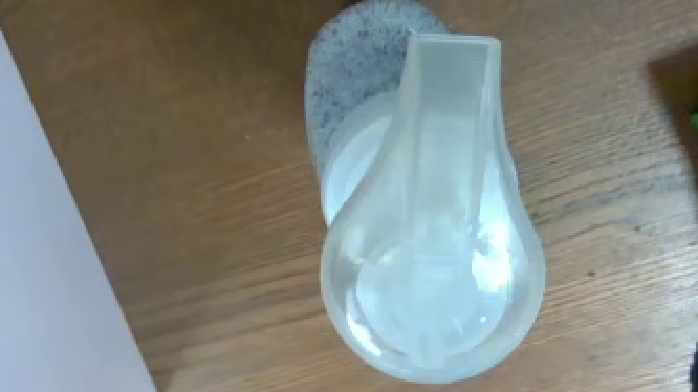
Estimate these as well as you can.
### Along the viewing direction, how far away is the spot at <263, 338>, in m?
approx. 0.303 meters

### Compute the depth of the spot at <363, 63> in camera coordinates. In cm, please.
approx. 16.1 centimeters

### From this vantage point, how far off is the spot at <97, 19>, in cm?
approx. 25.8 centimeters

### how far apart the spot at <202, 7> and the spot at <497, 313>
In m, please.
approx. 0.187 meters

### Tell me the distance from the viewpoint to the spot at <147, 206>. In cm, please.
approx. 28.4 centimeters

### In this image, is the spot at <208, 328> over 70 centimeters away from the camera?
no

